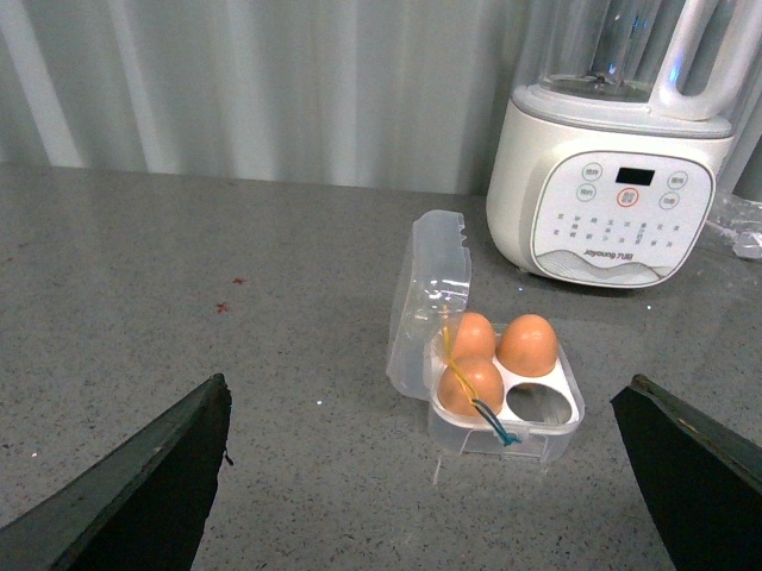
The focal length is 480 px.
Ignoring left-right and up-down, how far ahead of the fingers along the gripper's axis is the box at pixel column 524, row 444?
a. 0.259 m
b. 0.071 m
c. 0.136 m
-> c. 0.136 m
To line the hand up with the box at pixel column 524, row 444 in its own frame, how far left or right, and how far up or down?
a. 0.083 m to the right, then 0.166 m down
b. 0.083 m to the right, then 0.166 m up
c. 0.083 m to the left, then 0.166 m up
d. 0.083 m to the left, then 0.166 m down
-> a. 0.083 m to the right, then 0.166 m down
